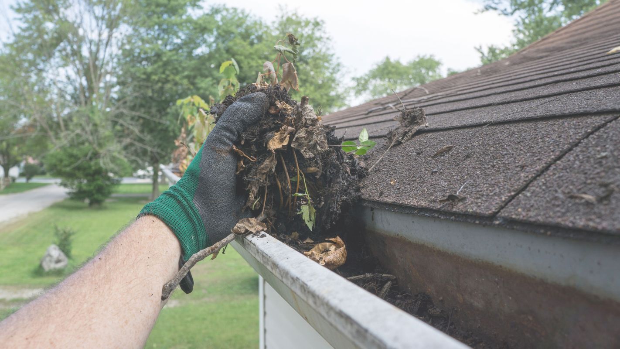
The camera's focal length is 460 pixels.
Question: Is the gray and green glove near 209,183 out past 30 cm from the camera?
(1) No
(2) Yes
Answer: (2)

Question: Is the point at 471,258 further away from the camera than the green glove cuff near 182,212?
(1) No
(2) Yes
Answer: (1)

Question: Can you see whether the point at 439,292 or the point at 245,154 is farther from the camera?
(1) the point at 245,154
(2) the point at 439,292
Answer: (1)

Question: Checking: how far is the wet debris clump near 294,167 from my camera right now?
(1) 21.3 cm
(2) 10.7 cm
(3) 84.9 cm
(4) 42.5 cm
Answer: (4)

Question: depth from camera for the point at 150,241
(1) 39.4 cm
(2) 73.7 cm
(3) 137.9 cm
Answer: (1)

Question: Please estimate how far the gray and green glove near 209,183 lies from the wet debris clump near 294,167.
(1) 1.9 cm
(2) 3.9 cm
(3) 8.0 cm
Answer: (3)

